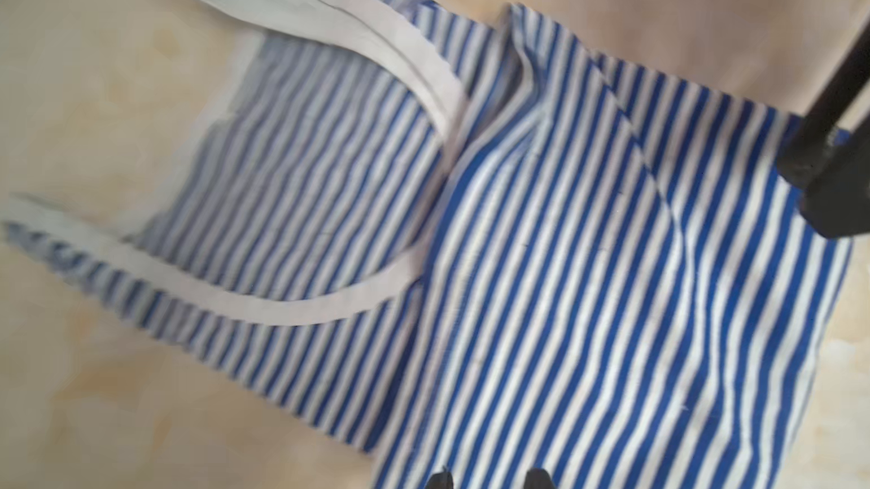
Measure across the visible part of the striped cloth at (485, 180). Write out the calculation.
Actual span ~ 22.7 cm
Edge pixels: (352, 444), (563, 27)
Span in pixels = sqrt((563 - 352)**2 + (444 - 27)**2) = 467 px
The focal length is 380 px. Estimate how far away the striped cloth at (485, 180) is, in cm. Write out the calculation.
Depth = focal length * actual span / span in pixels = 380 * 22.7 / 467 = 18.5 cm
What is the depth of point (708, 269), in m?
0.177
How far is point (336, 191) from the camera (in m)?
0.202
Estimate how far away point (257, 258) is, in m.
0.204
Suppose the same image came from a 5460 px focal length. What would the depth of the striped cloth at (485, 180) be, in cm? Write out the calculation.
Depth = focal length * actual span / span in pixels = 5460 * 22.7 / 467 = 265.4 cm
